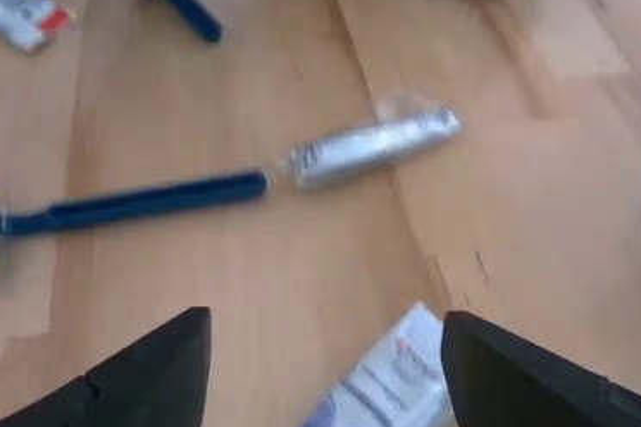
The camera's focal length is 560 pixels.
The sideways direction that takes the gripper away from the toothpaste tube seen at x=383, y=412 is left.
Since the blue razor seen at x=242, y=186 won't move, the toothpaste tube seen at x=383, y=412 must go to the left in the image to meet it.
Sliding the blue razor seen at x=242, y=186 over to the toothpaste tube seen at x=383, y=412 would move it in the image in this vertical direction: down.
